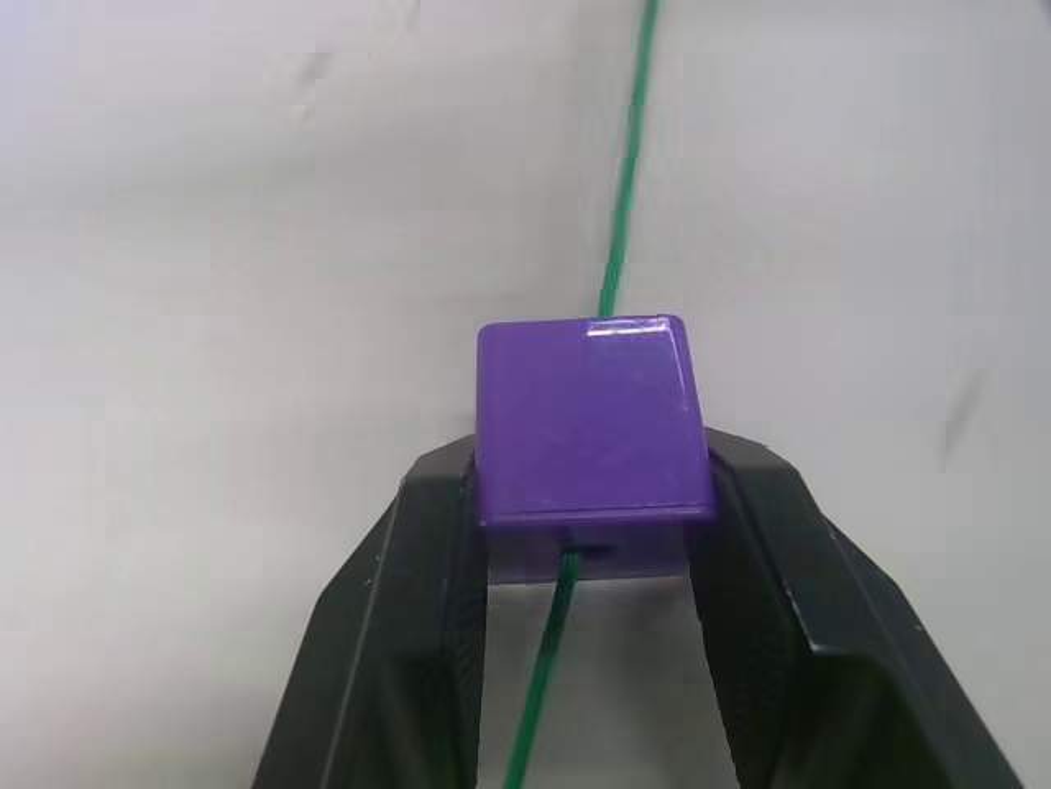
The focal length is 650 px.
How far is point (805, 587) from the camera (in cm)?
6.1
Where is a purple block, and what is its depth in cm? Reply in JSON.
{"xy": [593, 433], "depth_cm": 8.0}
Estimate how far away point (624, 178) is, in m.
0.13
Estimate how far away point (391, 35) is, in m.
0.16
